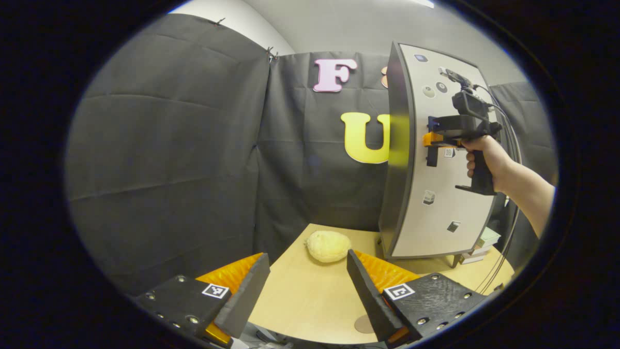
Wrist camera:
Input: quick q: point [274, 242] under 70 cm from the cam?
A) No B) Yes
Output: A
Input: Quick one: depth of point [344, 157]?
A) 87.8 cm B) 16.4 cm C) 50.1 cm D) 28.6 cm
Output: A
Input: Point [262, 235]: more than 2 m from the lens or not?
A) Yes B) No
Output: B
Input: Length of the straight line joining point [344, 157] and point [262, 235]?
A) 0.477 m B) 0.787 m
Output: B
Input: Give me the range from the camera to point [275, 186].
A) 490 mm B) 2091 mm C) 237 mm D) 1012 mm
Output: D
